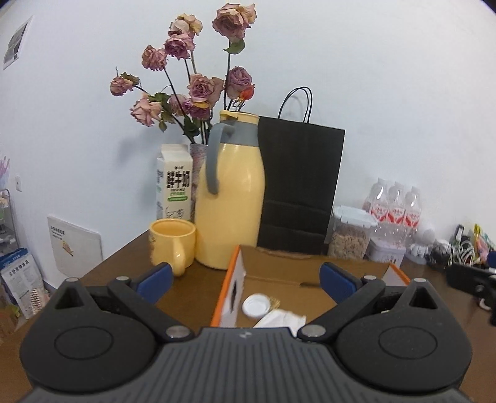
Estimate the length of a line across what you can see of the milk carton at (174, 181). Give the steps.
Real span ≈ 8.9 cm
Edge pixels: (156, 181), (192, 182)
Apparent span = √((192 − 156)² + (182 − 181)²) = 36 px
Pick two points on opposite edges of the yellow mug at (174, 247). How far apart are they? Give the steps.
Real span ≈ 9.0 cm
Edge pixels: (150, 247), (195, 247)
Apparent span = 195 − 150 = 45 px
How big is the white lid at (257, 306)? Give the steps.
Real span ≈ 4.5 cm
Edge pixels: (241, 306), (270, 306)
Apparent span = 270 − 241 = 29 px
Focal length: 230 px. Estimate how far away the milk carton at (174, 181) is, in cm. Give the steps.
Depth = focal length × real span / apparent span = 230 × 8.9 / 36 = 56.9 cm
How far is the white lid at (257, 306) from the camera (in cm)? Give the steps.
Depth = focal length × real span / apparent span = 230 × 4.5 / 29 = 35.7 cm
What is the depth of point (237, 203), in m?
0.438
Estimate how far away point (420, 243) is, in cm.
58.8
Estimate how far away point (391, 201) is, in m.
0.596
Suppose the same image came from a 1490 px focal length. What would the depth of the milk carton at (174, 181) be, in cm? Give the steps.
Depth = focal length × real span / apparent span = 1490 × 8.9 / 36 = 368.4 cm
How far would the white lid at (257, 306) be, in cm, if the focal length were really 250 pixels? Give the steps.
Depth = focal length × real span / apparent span = 250 × 4.5 / 29 = 38.8 cm
